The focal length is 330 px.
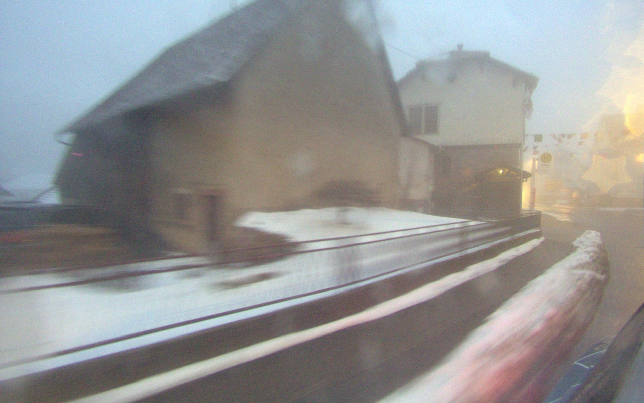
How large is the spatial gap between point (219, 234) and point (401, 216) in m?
5.46

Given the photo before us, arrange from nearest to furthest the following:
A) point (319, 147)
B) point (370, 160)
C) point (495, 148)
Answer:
point (319, 147) → point (370, 160) → point (495, 148)

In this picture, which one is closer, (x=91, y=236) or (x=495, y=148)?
(x=91, y=236)

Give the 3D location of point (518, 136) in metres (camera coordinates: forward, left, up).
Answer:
(21.13, -12.74, 3.75)

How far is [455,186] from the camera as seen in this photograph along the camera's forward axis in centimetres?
2301

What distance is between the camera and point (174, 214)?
1010 centimetres

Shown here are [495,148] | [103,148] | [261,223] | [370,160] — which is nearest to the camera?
[261,223]

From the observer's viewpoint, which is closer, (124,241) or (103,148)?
(124,241)

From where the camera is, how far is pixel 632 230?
15.3 meters

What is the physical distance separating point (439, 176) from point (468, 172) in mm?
1800

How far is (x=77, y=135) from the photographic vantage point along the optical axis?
15843mm

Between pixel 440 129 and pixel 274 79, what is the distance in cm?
2363

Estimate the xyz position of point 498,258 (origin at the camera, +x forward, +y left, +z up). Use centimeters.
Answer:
(768, -418, -136)

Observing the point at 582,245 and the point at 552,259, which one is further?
the point at 582,245

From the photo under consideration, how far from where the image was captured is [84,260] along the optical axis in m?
5.11

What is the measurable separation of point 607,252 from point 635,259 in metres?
0.68

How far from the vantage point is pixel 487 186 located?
19462mm

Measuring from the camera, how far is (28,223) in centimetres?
478

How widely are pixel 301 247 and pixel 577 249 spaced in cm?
826

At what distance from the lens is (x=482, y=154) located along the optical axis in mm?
22217

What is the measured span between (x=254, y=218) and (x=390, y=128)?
7911 mm

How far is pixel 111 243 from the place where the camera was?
528cm

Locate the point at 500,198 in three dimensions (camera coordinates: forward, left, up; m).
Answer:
(19.22, -10.57, -0.05)
